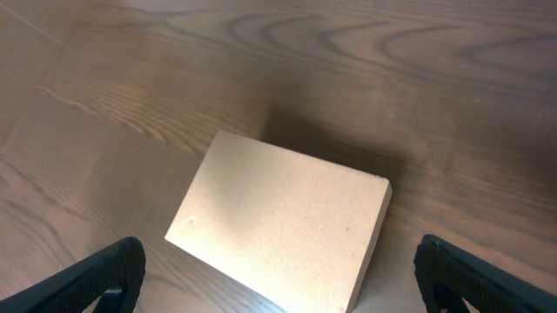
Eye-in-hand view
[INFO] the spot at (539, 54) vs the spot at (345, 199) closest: The spot at (345, 199).
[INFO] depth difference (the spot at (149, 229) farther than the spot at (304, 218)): 0.190 m.
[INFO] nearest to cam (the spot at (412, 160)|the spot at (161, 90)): The spot at (412, 160).
